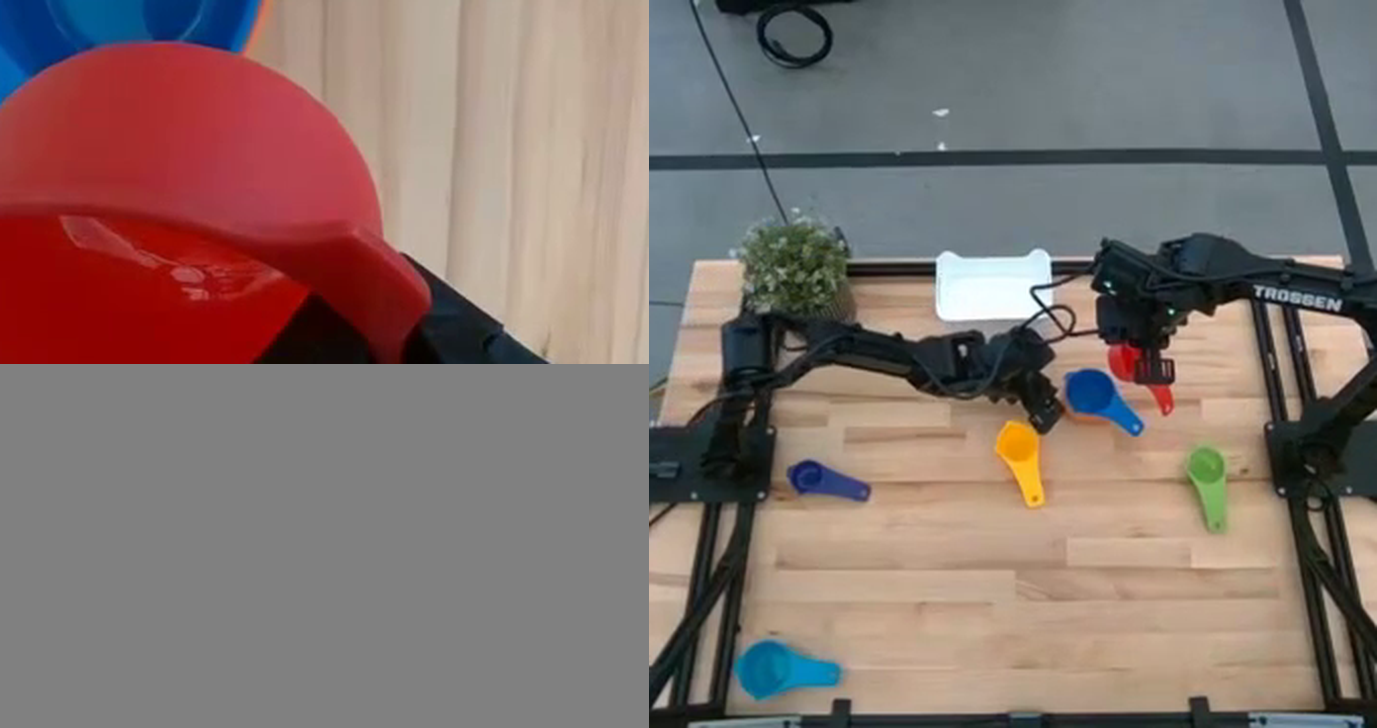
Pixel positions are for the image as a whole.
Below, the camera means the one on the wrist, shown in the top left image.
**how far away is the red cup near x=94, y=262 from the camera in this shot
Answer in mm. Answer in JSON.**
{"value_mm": 125}

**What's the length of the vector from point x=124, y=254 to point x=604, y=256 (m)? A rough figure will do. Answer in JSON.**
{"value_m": 0.23}

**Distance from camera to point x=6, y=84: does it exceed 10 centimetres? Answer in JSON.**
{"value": true}

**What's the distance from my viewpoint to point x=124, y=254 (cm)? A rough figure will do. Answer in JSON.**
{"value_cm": 13}

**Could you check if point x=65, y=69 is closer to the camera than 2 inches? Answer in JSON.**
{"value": false}

